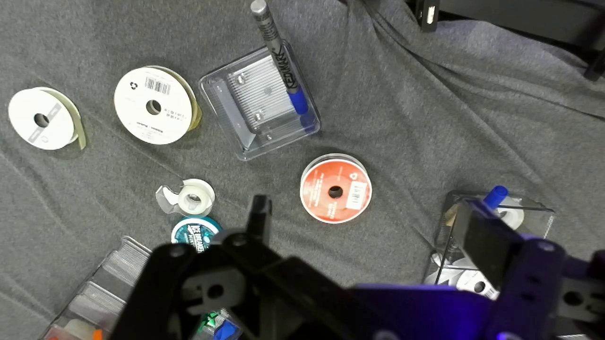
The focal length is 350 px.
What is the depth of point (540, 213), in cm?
52.7
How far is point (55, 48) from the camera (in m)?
0.443
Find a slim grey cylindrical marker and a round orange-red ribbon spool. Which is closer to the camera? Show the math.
Slim grey cylindrical marker: pixel (279, 57), depth ≈ 33.4 cm
Round orange-red ribbon spool: pixel (321, 191), depth ≈ 49.8 cm
Comparison: 33.4 < 49.8
Answer: slim grey cylindrical marker
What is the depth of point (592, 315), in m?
0.112
